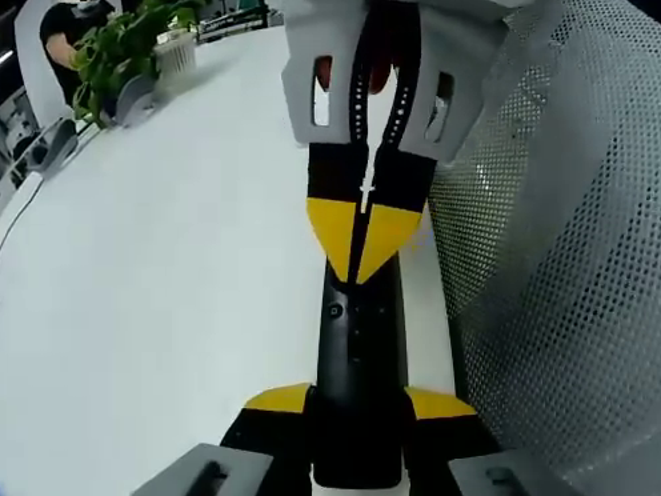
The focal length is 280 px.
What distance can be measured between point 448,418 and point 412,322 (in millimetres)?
76

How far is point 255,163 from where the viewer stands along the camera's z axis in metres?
0.25

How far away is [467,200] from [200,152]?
271 millimetres

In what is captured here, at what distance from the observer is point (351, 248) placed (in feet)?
0.41

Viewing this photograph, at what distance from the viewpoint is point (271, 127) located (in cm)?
29.2

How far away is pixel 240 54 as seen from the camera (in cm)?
64.6

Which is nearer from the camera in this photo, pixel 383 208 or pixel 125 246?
pixel 383 208

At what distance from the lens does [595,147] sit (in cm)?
8.4

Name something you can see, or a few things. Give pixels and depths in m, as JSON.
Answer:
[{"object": "table", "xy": [161, 306], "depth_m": 0.162}, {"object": "remote", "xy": [356, 344], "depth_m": 0.124}]

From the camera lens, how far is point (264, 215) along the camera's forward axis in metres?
0.20

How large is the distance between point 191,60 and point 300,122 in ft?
1.85

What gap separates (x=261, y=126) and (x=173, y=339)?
0.803 feet

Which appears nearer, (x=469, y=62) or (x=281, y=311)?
(x=469, y=62)

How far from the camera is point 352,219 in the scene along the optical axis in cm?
11.7

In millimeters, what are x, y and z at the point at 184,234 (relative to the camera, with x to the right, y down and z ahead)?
(-115, -11, 201)

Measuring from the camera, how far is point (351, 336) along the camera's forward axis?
0.13 m

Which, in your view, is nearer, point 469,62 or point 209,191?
point 469,62

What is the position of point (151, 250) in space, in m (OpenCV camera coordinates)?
(-0.146, 0.001, 0.195)
